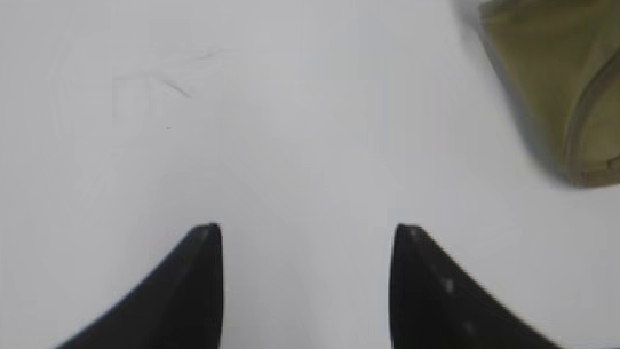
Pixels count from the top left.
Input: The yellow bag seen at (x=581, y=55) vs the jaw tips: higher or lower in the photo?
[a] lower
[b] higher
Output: [b] higher
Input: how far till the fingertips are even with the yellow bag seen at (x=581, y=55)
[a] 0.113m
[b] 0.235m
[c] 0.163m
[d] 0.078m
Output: [b] 0.235m
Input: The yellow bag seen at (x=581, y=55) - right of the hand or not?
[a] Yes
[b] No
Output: [a] Yes
